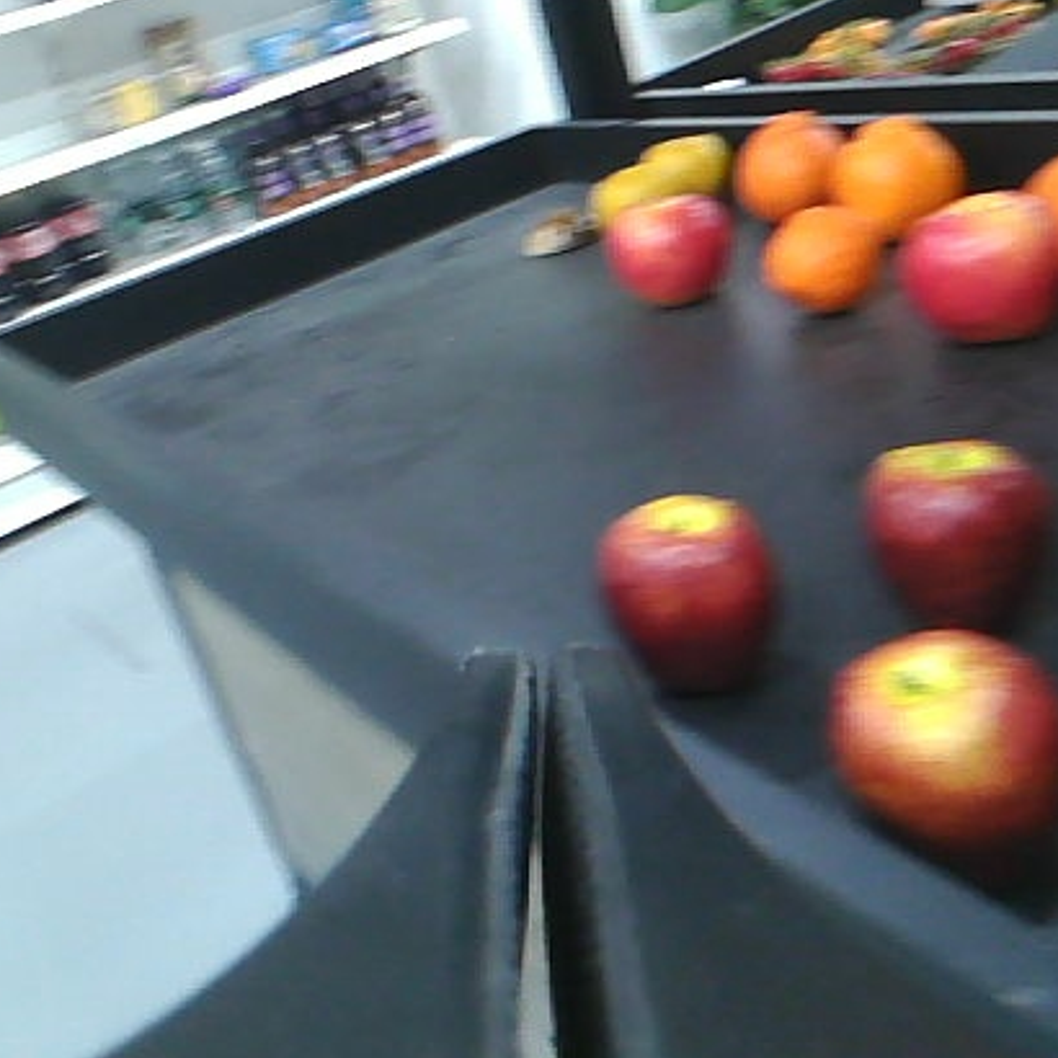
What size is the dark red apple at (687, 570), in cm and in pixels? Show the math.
Actual size ≈ 8.5 cm
Endpoints: (687, 496), (687, 692)
Size in pixels = 692 - 496 = 196 px
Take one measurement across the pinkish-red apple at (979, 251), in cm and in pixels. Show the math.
Actual size ≈ 9.3 cm
Endpoints: (975, 195), (987, 342)
Size in pixels = sqrt((987 - 975)^2 + (342 - 195)^2) = 147 px
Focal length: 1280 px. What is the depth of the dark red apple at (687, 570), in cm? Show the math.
Depth = focal length * actual size / size in pixels = 1280 * 8.5 / 196 = 55.5 cm
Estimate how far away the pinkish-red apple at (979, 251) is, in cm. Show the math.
Depth = focal length * actual size / size in pixels = 1280 * 9.3 / 147 = 81.0 cm
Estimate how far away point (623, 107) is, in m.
1.547
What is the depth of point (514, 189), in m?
1.551
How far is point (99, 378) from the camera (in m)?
1.277
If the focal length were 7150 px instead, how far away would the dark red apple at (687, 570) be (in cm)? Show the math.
Depth = focal length * actual size / size in pixels = 7150 * 8.5 / 196 = 310.1 cm
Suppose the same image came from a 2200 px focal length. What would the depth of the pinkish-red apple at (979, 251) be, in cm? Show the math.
Depth = focal length * actual size / size in pixels = 2200 * 9.3 / 147 = 139.2 cm
